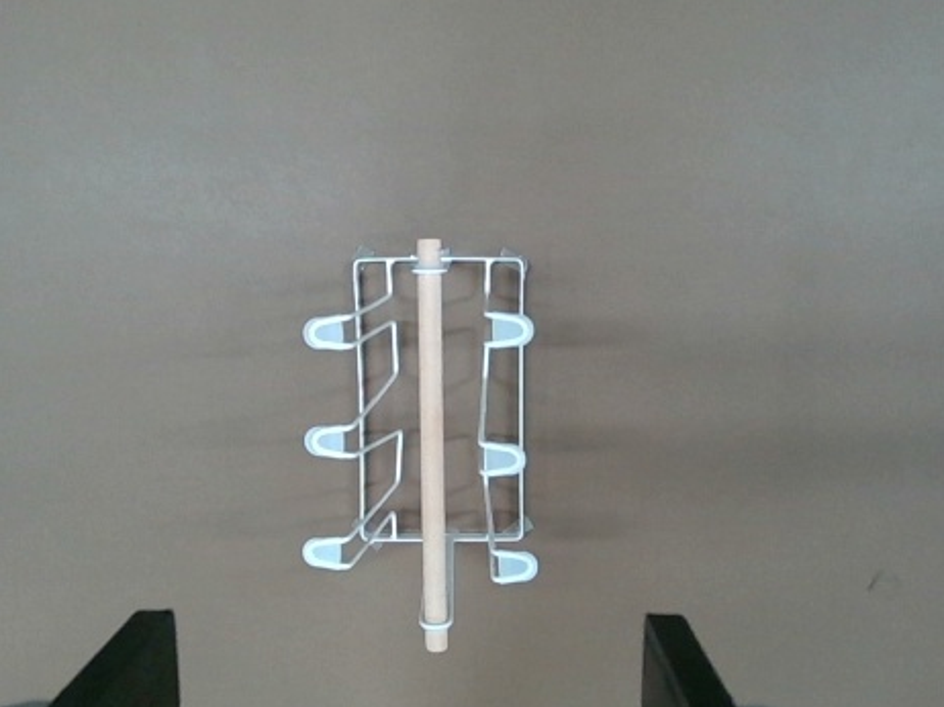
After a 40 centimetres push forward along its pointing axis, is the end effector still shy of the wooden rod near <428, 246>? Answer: No
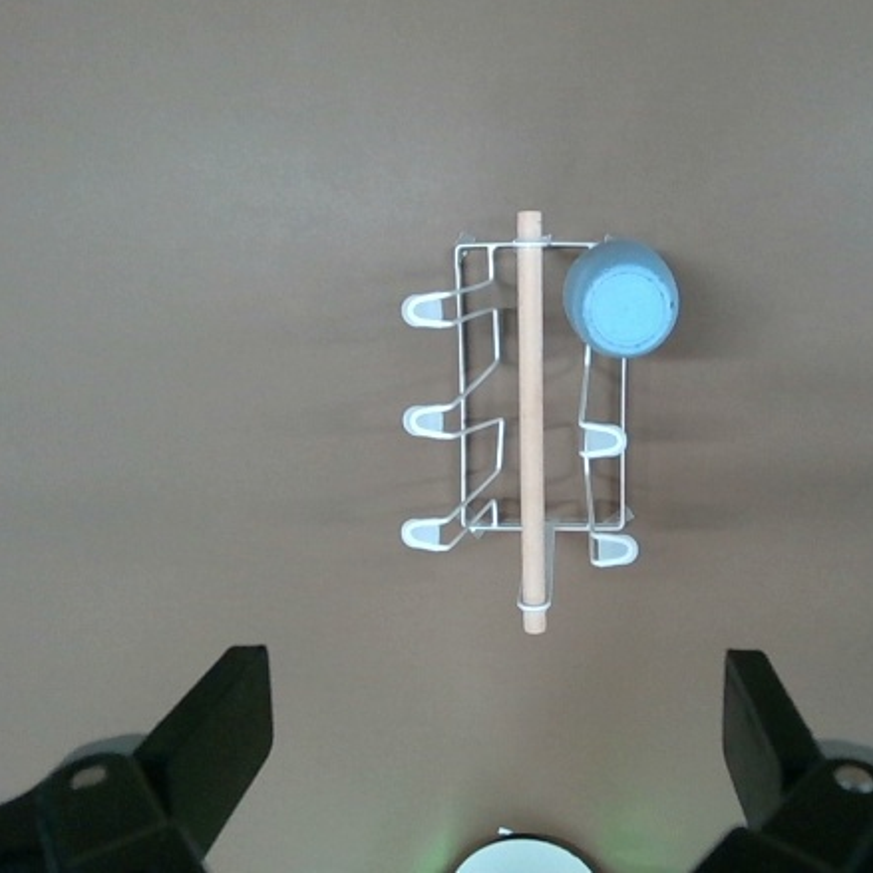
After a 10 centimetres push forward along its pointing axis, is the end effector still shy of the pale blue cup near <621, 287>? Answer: Yes
